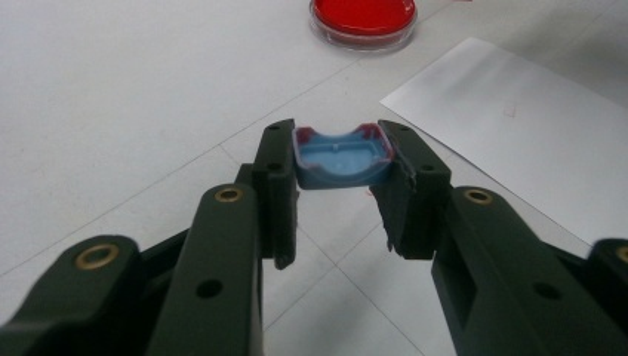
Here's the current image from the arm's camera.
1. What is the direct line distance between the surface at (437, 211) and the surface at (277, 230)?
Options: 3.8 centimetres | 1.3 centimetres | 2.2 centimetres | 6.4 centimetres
3.8 centimetres
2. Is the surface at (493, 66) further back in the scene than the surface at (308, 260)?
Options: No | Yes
Yes
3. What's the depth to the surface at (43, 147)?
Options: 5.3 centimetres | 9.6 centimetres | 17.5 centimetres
17.5 centimetres
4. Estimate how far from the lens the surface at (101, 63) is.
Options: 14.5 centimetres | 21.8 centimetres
21.8 centimetres
